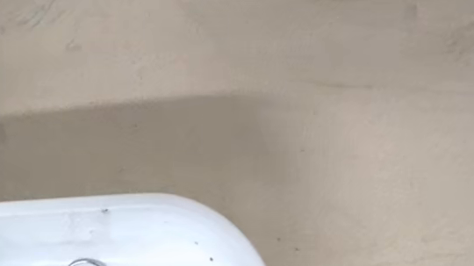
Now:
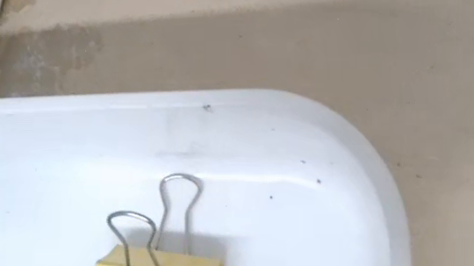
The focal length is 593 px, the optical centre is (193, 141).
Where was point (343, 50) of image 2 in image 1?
[227, 137]
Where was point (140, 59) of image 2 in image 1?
[41, 149]
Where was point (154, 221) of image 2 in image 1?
out of view
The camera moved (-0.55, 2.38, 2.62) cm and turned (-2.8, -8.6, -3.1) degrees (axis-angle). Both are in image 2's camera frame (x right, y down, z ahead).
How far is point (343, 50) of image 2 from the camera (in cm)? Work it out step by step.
Same point in image 1: (227, 137)
Lens distortion: small, but non-square pixels can throw off triangulation
Estimated depth ≈ 26.4 cm
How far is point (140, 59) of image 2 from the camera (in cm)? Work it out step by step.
Same point in image 1: (41, 149)
Lens distortion: small, but non-square pixels can throw off triangulation
Estimated depth ≈ 29.6 cm
